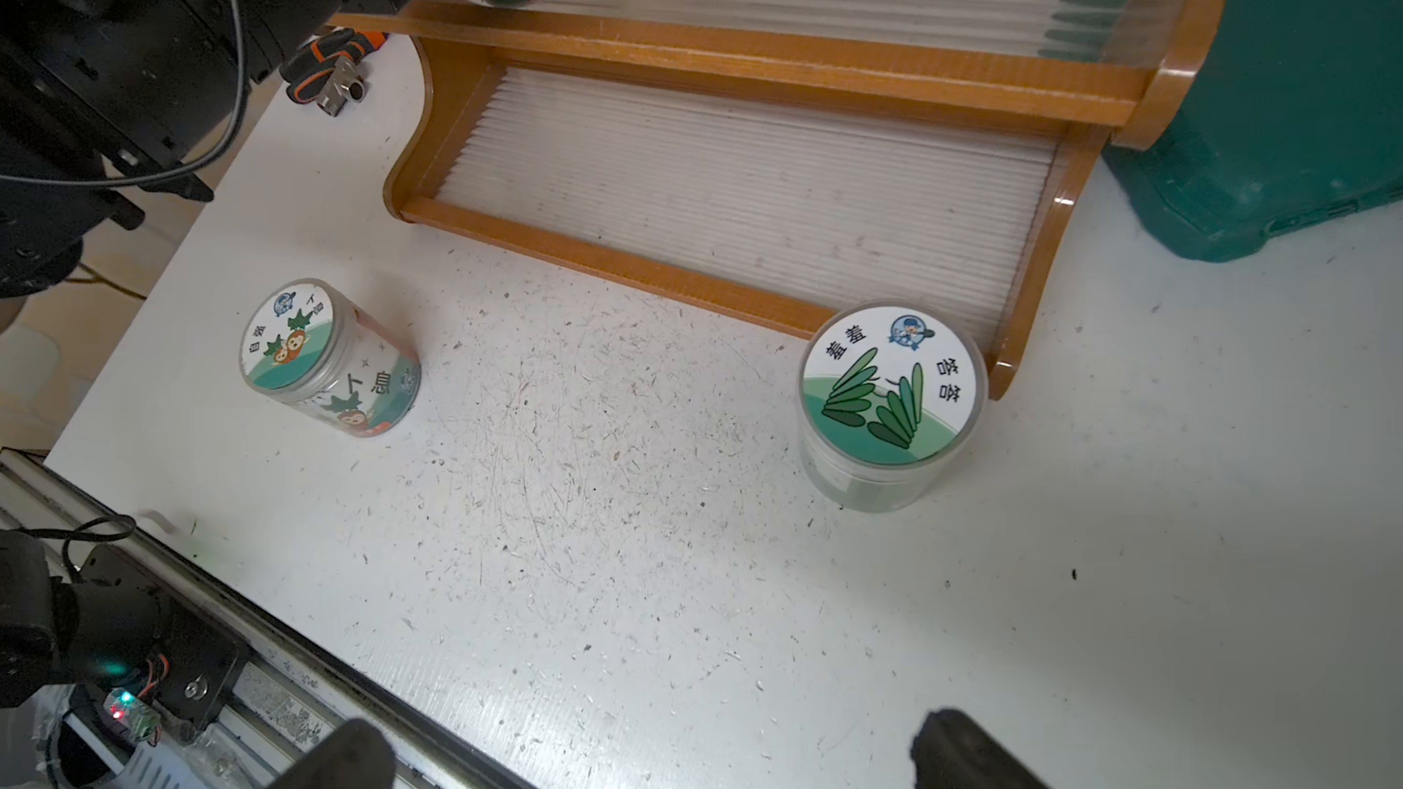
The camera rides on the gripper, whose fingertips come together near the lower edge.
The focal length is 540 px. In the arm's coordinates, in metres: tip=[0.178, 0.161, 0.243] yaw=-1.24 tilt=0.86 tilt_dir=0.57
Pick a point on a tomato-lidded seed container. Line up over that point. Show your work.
Tomato-lidded seed container: at (324, 360)
Going straight down, the gripper lands at: (752, 694)
Offset right in the picture ~ -0.263 m
Offset up in the picture ~ 0.190 m
Picture right, in the arm's axes = (cos(yaw), sin(yaw)) = (cos(-1.24), sin(-1.24)) = (0.325, -0.946)
Picture up, in the arm's axes = (-sin(yaw), cos(yaw)) = (0.946, 0.325)
Move = offset right * picture right + offset up * picture up = -0.263 * (0.325, -0.946) + 0.190 * (0.946, 0.325) = (0.094, 0.311) m
New position = tip + move = (0.178, 0.161) + (0.094, 0.311) = (0.272, 0.472) m
Distance to move = sqrt(0.094**2 + 0.311**2) = 0.325 m
Lined up before moving (within 0.02 m)? 0.325 >= 0.02, so no
